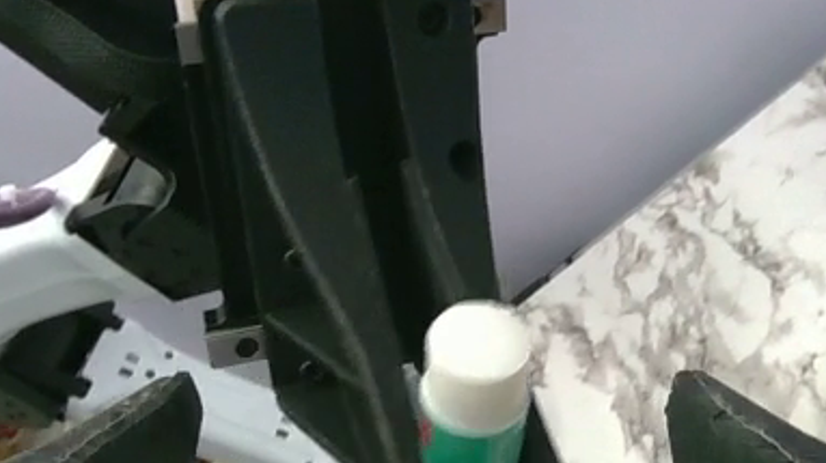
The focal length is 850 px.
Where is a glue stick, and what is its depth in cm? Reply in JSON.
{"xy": [473, 386], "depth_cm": 14.0}
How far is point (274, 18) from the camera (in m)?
0.179
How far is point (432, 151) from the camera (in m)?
0.188
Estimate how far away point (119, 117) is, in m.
0.281
